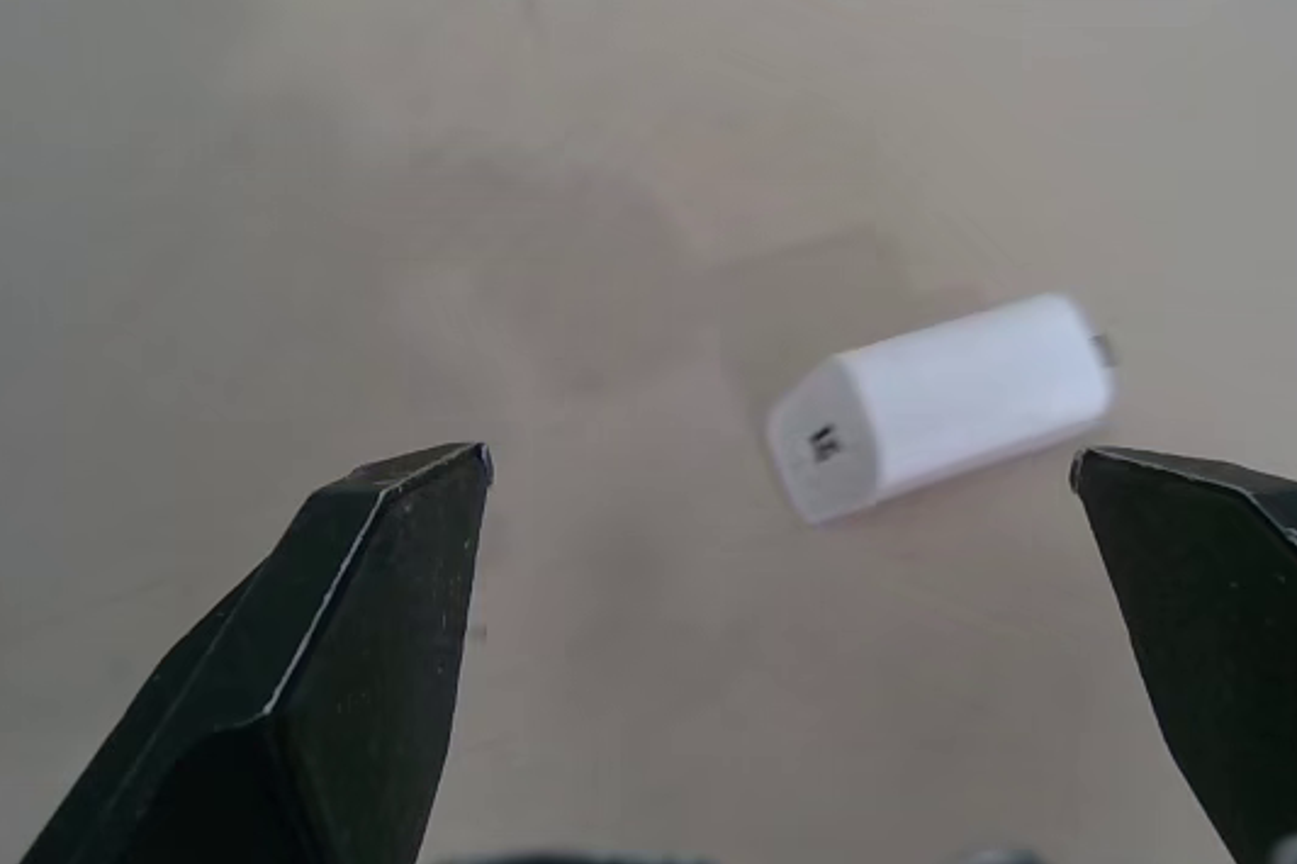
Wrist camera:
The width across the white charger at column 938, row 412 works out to 23 mm.
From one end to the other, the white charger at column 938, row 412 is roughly 58 mm.
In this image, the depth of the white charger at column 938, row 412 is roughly 144 mm.
